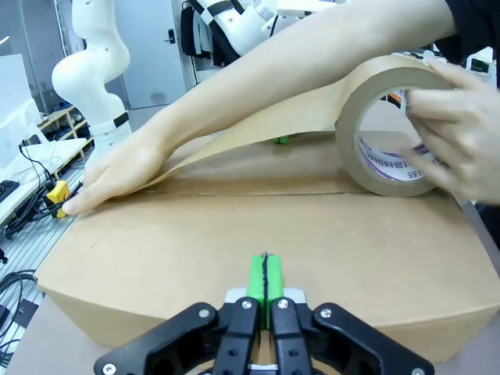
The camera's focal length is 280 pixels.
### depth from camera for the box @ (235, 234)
7.4 in

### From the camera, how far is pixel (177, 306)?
5.7 in

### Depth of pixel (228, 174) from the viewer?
11.0 in

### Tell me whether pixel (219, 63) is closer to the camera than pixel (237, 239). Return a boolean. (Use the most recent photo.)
False

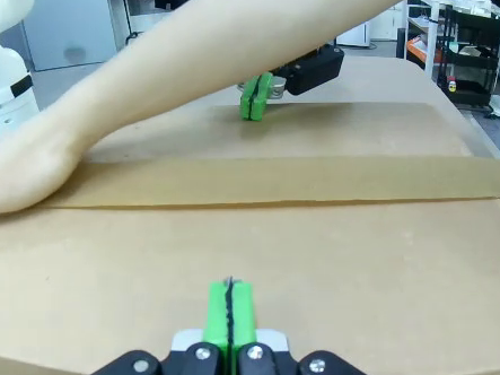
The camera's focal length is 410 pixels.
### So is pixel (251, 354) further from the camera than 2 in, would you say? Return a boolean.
True

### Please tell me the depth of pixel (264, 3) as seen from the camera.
9.2 in

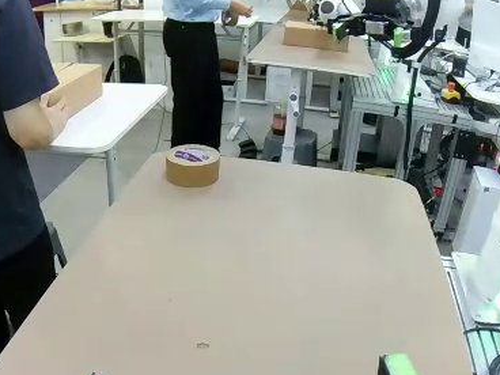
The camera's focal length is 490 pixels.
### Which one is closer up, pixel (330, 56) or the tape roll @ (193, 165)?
The tape roll @ (193, 165)

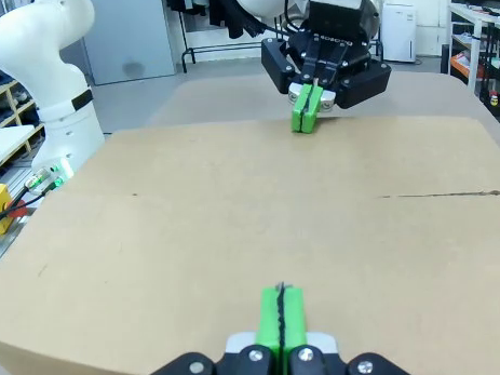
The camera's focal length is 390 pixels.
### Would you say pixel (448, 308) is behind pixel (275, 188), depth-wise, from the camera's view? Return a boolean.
False

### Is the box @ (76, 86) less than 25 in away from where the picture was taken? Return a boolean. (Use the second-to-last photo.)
False

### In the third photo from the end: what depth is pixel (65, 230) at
8.4 in

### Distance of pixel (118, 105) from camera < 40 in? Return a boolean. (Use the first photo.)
True

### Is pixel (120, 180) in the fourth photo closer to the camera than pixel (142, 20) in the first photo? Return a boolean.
True

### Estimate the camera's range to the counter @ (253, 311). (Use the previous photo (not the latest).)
25.7 in

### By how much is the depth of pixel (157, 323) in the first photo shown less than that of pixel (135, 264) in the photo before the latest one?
23.0 in

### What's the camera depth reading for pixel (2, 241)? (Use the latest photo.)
25.9 in

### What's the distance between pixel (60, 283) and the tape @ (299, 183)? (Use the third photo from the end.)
5.8 in

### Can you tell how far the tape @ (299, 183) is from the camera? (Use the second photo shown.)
9.7 in

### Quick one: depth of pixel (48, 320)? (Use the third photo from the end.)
6.4 in

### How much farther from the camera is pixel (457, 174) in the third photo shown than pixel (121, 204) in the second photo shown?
82.3 in

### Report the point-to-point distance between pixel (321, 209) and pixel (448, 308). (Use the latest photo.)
3.8 in

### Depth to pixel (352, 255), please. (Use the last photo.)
7.6 in

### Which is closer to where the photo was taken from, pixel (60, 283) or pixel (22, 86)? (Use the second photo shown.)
Pixel (60, 283)

